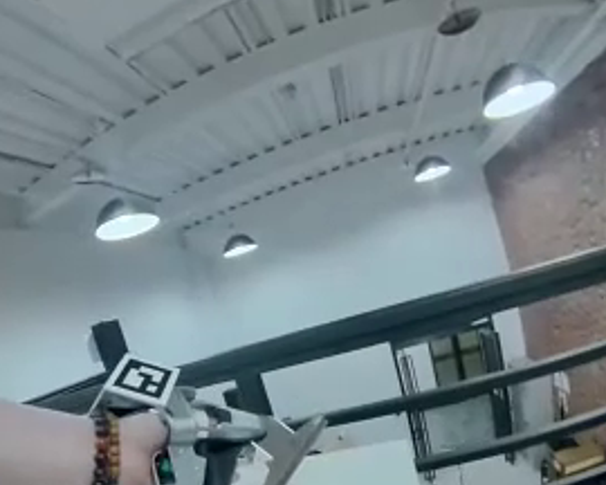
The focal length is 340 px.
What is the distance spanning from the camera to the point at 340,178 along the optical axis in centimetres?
642.3

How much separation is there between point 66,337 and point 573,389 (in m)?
6.668

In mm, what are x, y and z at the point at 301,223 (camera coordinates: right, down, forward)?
(-19, -361, 6454)

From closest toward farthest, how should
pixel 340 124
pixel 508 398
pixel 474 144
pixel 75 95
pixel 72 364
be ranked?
pixel 75 95 < pixel 72 364 < pixel 340 124 < pixel 508 398 < pixel 474 144

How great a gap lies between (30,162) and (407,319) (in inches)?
140.44

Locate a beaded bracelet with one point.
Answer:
(99, 454)

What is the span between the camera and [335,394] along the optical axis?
19.446ft

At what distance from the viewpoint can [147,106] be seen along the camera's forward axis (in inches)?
110.27

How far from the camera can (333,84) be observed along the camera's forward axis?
3598mm

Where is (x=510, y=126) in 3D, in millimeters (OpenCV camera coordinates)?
(2942, -1768, 4644)

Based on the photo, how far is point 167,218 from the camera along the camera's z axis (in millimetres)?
4908

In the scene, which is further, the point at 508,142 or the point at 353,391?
the point at 353,391

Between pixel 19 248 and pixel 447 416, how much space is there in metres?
7.536

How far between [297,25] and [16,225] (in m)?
3.223

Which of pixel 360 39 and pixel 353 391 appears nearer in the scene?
pixel 360 39

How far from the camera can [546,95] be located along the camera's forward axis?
6.977 feet

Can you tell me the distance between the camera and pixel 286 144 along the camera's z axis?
4.679 m

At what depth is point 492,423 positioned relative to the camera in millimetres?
5770
